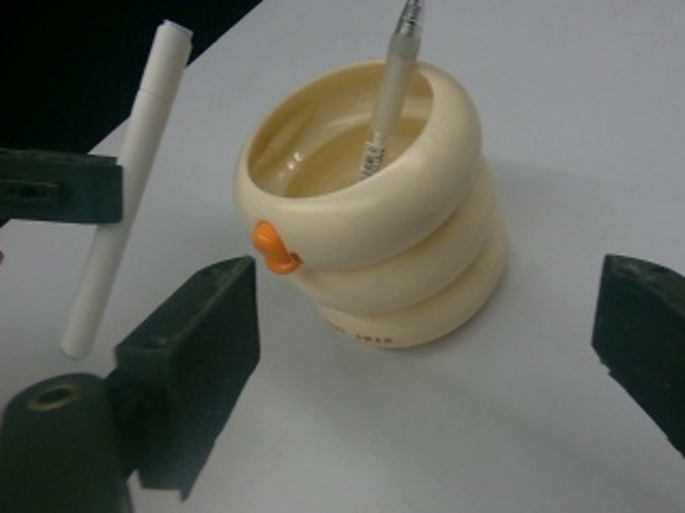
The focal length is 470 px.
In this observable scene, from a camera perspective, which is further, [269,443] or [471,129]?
[269,443]

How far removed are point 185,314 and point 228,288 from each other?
10 millimetres

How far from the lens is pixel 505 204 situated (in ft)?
0.802

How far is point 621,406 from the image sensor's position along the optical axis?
166mm

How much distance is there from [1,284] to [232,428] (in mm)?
295

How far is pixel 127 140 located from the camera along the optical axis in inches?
7.45

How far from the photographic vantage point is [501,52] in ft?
1.071

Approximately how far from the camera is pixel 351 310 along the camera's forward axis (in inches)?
7.41

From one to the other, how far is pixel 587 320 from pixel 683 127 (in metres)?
0.125

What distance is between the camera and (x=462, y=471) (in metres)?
0.177

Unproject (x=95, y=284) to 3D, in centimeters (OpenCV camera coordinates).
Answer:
(-10.0, 1.1, 19.8)

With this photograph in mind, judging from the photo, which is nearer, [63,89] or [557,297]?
[557,297]

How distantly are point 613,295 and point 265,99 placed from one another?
388 mm

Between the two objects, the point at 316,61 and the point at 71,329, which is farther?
the point at 316,61

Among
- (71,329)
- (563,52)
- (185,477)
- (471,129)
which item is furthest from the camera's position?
(563,52)

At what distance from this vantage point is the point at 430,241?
6.57 inches

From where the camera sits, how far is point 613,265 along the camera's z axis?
0.282 feet

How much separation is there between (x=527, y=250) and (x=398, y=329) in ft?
0.263

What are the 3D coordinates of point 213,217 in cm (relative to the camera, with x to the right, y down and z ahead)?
(-9.3, -2.8, 34.8)

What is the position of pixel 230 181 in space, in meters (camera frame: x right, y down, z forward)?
(-0.085, -0.058, 0.367)

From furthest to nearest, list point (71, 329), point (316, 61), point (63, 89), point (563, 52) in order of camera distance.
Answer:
point (63, 89) > point (316, 61) > point (563, 52) > point (71, 329)

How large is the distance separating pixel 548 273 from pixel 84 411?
0.200 metres

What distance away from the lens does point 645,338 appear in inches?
3.04
